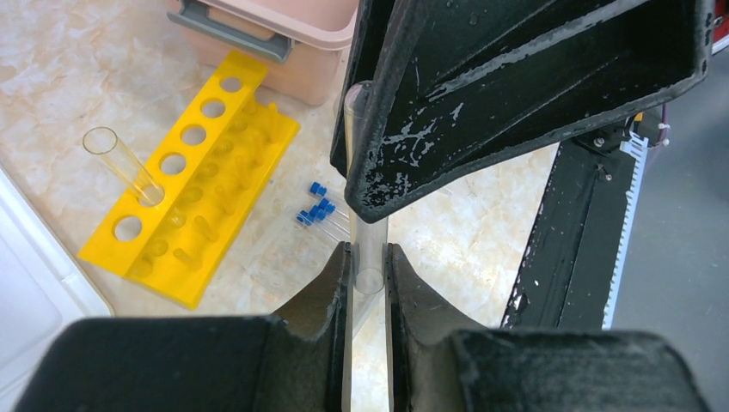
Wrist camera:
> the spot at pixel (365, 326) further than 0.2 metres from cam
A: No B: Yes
B
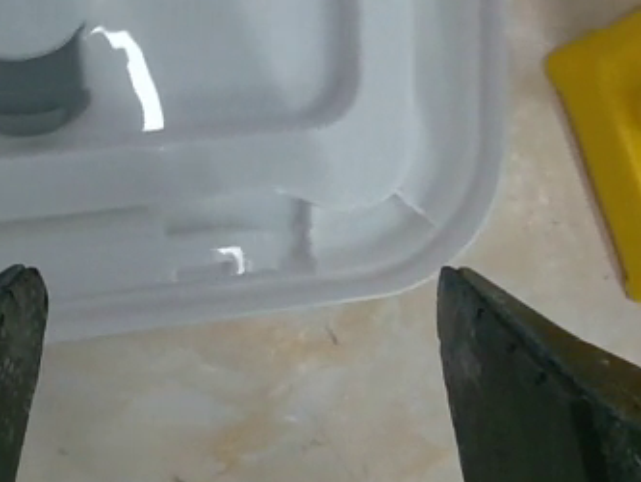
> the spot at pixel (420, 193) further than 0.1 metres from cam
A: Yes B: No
A
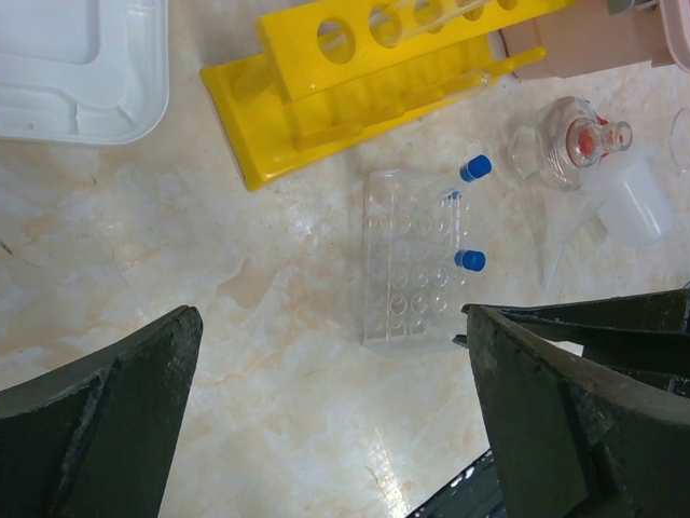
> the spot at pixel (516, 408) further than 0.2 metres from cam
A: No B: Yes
A
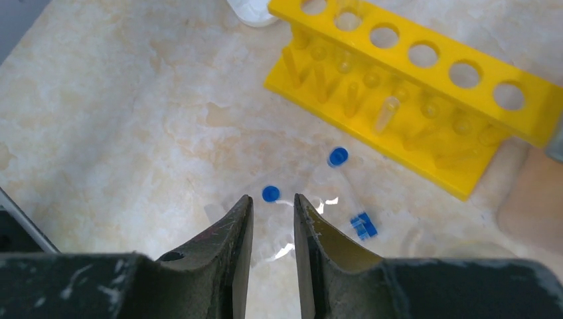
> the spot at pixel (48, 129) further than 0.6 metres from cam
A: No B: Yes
A
